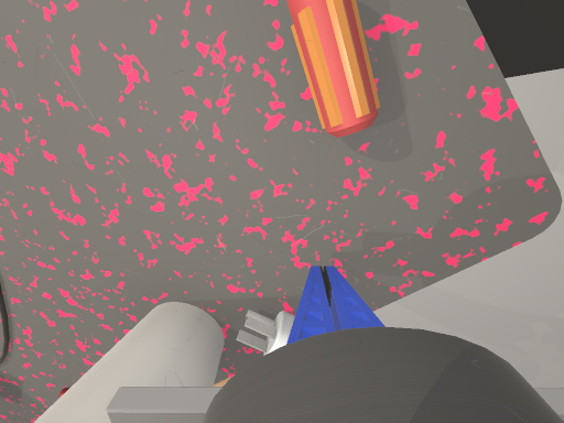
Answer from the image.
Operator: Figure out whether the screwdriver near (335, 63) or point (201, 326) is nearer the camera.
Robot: The screwdriver near (335, 63), by the look of it.
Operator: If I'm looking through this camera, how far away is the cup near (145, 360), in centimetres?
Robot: 12.0 centimetres or so.
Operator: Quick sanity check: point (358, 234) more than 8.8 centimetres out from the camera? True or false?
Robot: True
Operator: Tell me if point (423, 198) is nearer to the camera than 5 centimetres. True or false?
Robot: False
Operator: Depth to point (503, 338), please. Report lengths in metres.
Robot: Estimated at 1.254 metres.
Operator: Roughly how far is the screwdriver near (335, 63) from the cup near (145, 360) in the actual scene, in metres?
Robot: Roughly 0.155 metres.
